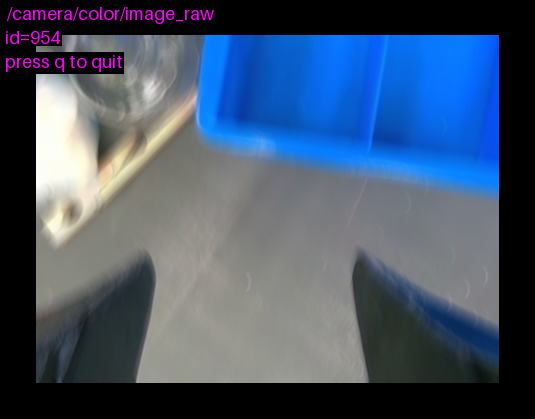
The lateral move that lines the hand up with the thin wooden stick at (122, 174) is 9.0 centimeters left.
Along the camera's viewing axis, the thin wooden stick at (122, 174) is 29.8 centimeters out.
